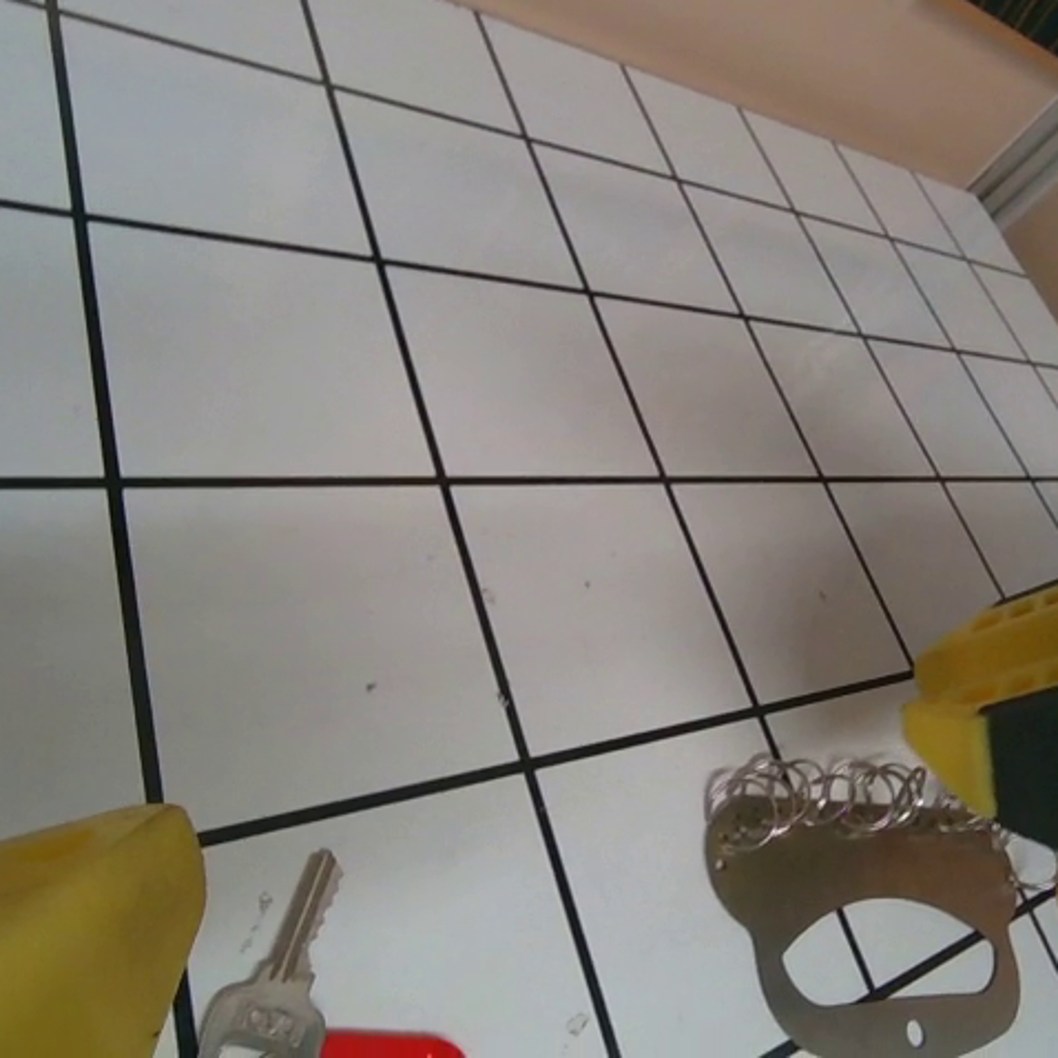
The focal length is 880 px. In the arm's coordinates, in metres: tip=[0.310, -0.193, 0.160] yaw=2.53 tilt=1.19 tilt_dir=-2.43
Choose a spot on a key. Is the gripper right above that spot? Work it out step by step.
Key: at (264, 1014)
Spot straight below the gripper: (271, 1028)
Error right in the picture ≈ -0.002 m
Error up in the picture ≈ 0.003 m
Picture right, in the arm's axes = (cos(yaw), sin(yaw)) = (cos(2.53), sin(2.53)) = (-0.819, 0.574)
Picture up, in the arm's axes = (-sin(yaw), cos(yaw)) = (-0.574, -0.819)
Move = error right × picture right + error up × picture up = -0.002 × (-0.819, 0.574) + 0.003 × (-0.574, -0.819) = (0.000, -0.004) m
Goal = tip + move = (0.310, -0.193) + (0.000, -0.004) = (0.310, -0.197) m
Distance to move = √(0.000² + (-0.004)²) = 0.004 m
Lined up (within 0.02 m)? 0.004 < 0.02, so yes
